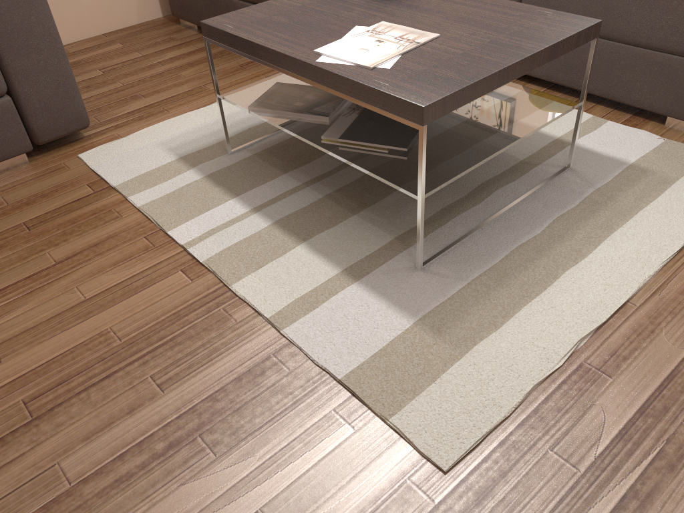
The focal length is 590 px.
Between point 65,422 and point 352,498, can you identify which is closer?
point 352,498

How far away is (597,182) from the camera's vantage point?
2.18 m

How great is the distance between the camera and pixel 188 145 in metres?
2.61

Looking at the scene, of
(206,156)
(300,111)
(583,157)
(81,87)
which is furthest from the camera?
(81,87)

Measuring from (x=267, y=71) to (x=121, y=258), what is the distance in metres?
1.64

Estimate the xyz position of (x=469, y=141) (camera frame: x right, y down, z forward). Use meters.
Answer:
(0.42, -0.38, 1.95)

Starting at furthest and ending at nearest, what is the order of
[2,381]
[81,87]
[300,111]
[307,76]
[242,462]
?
[81,87]
[300,111]
[307,76]
[2,381]
[242,462]

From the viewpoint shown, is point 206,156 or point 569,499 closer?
point 569,499

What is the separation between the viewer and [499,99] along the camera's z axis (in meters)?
2.18

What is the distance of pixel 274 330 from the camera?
5.60ft

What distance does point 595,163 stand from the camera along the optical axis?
229 cm

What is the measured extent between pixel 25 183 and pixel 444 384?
76.5 inches

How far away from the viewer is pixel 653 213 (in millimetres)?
2016

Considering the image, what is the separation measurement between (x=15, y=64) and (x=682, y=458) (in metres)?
2.63

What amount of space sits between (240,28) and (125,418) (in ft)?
4.48

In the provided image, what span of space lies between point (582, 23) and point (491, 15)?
0.30 metres

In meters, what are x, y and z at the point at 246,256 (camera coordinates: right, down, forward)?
(-0.32, 0.00, 1.97)

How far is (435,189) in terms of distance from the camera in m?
1.74

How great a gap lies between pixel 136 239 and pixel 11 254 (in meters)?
0.44

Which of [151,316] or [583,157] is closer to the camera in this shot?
[151,316]

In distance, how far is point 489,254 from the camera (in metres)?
1.90

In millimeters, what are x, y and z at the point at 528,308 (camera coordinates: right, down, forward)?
(538, 149, 1706)

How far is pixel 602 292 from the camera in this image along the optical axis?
1.73m
